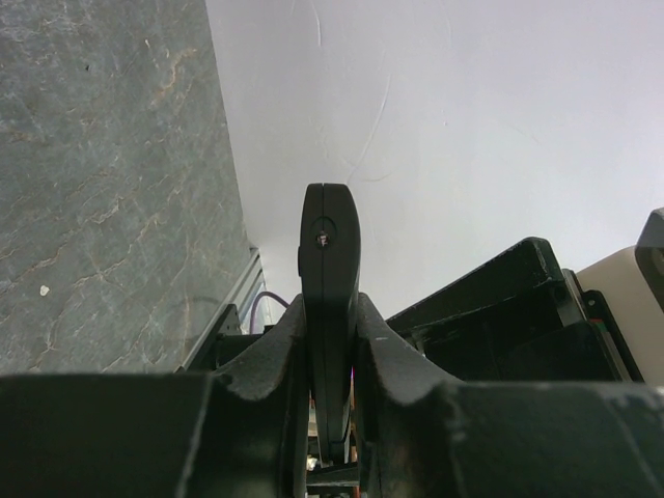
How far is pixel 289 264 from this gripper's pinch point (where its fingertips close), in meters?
0.650

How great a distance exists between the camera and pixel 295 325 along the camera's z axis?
0.371ft

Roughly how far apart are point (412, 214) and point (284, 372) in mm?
698

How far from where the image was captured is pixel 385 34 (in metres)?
0.649

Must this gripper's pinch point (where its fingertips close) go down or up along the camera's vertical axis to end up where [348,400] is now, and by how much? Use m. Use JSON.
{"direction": "down", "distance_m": 0.027}

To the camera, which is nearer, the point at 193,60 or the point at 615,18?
the point at 193,60

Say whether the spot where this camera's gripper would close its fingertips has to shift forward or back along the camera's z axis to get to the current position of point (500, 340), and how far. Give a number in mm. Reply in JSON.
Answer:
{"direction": "forward", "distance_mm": 33}

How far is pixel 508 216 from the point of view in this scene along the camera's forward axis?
0.754 metres

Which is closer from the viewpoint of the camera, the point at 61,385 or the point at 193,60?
the point at 61,385

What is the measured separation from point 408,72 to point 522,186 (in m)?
0.288

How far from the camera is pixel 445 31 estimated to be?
0.646m

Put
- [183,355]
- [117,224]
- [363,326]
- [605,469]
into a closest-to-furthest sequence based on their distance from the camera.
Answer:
[605,469] → [363,326] → [117,224] → [183,355]

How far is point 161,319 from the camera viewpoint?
0.400 meters

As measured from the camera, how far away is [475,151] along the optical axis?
713mm

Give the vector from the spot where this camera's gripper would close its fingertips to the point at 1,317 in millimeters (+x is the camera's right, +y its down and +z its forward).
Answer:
(-184, 18, 74)

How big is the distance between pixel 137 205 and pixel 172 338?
14.1 cm

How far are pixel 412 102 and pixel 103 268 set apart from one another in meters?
0.549

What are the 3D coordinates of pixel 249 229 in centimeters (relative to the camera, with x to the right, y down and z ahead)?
(-16.7, -3.8, 76.3)

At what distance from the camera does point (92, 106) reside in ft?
1.044

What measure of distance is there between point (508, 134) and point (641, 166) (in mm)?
247

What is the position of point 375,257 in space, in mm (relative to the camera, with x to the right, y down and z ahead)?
(71, 15, 789)

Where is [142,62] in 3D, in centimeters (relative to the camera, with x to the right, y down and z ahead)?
(-19.5, -18.7, 40.2)

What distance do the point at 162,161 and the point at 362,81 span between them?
0.383 m

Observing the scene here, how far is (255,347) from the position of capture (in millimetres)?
96

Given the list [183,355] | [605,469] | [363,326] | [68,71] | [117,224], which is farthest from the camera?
[183,355]

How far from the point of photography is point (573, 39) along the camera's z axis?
0.642 metres

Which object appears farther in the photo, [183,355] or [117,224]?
[183,355]
